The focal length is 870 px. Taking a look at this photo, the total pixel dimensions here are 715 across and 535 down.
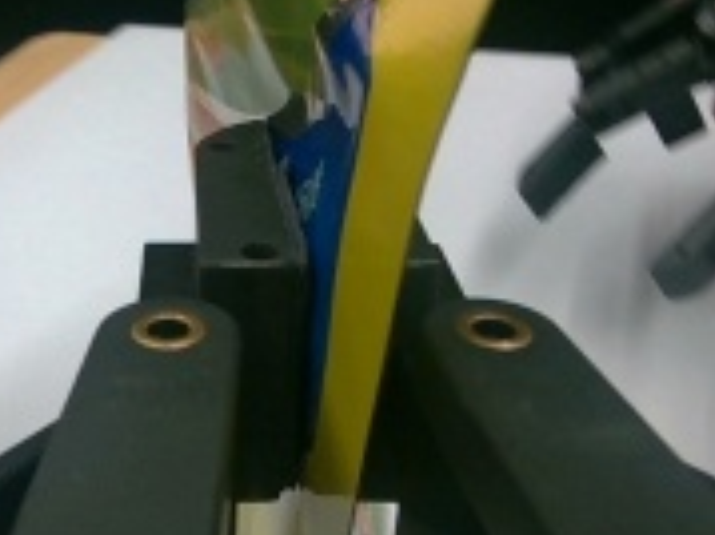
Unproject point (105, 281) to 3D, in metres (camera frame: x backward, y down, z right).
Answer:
(-0.406, 0.007, -0.122)

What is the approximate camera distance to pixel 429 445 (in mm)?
83

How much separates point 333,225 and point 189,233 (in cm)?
36.9

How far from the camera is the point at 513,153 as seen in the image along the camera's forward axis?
1.660 feet

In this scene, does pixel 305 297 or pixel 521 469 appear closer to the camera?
pixel 521 469

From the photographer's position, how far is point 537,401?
7.1cm

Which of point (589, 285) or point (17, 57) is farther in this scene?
point (17, 57)

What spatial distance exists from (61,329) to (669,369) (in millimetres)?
254

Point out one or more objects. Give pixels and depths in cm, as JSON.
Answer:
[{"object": "yellow snack bag", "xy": [421, 57], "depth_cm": 7.3}]

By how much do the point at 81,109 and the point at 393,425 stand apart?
20.71 inches

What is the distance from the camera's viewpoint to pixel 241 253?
85mm

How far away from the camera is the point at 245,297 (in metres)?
0.08

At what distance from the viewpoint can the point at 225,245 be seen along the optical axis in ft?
0.28

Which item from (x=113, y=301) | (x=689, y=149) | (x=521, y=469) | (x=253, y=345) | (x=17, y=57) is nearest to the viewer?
(x=521, y=469)

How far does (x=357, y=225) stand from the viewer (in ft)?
0.26

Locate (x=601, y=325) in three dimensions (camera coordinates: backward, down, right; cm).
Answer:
(-38.3, 2.4, 10.0)

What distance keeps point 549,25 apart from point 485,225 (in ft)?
1.77

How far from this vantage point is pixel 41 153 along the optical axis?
51.5 cm
